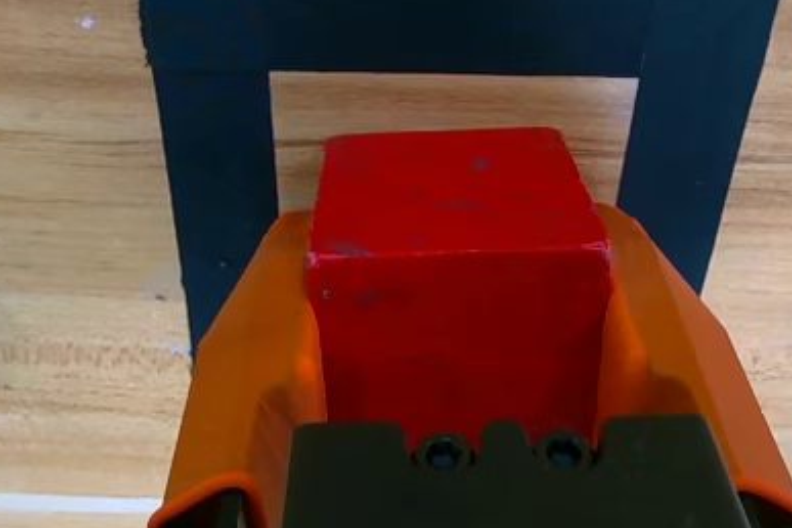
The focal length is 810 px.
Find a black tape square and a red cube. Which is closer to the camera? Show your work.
Black tape square: pixel (455, 13), depth ≈ 13.1 cm
Red cube: pixel (457, 254), depth ≈ 10.7 cm
Depths: 10.7 < 13.1
Answer: red cube
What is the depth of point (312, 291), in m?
0.110
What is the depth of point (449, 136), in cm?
13.8
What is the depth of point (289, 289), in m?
0.114
